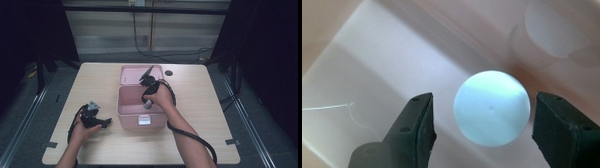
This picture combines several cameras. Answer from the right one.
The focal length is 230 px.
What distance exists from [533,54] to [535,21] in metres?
0.025

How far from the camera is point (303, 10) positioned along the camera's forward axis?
5.91 inches

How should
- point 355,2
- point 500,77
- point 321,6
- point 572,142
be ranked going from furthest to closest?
1. point 355,2
2. point 321,6
3. point 500,77
4. point 572,142

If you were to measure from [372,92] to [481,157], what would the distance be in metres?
0.099

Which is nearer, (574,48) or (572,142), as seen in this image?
(572,142)

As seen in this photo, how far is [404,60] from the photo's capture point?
178 mm

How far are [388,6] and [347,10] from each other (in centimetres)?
3.0

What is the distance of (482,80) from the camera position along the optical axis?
0.115 m

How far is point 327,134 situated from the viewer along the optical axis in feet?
0.597

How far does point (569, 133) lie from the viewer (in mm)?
71

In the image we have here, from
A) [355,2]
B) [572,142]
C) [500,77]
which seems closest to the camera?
[572,142]

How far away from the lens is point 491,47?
6.67 inches

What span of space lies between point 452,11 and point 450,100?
0.221ft

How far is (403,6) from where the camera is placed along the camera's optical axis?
179mm

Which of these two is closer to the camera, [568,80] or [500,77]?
[500,77]

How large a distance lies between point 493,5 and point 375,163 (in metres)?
0.147

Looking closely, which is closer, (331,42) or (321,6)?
(321,6)

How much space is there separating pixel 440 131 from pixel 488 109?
7.0cm

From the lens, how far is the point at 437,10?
0.579 feet

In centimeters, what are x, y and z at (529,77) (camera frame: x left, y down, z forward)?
(-5.9, -0.5, 16.6)

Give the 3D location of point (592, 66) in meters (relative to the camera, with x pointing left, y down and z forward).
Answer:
(-0.105, -0.014, 0.163)

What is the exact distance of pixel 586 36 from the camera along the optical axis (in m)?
0.163

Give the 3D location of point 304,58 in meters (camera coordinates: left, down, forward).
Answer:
(0.109, -0.019, 0.176)
